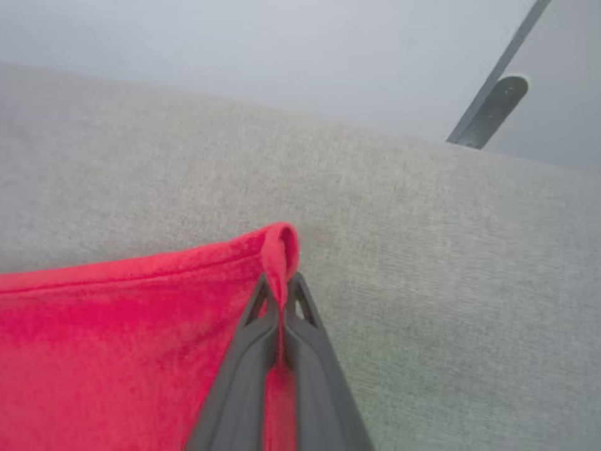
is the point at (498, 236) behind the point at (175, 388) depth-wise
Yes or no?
Yes.
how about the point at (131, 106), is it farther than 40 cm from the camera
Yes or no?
No.
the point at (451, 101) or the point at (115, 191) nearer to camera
The point at (115, 191).
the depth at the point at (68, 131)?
23.3 cm.
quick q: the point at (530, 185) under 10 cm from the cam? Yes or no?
No.
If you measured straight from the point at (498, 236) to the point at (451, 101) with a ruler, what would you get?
29.6 cm.
